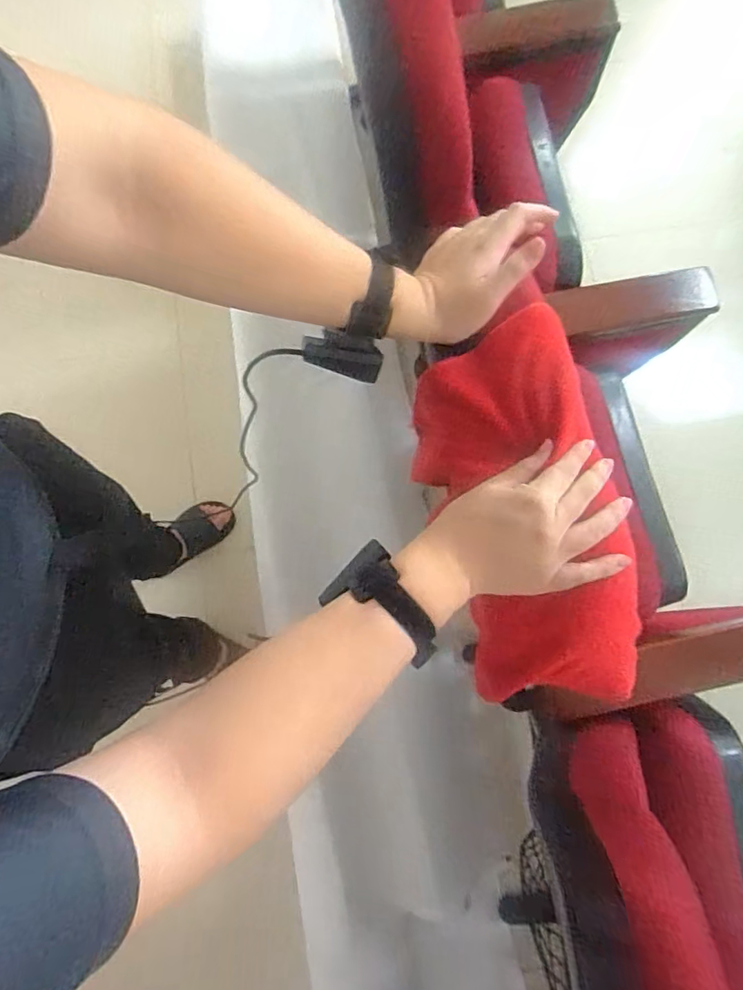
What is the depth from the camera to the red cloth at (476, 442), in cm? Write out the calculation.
Edge pixels: (506, 315), (622, 700)
Real size across the view ≈ 35.6 cm
Size in pixels = √((622 - 506)² + (700 - 315)²) = 402 px
Focal length ≈ 530 px
Depth = focal length · real size / size in pixels = 530 · 35.6 / 402 = 46.9 cm
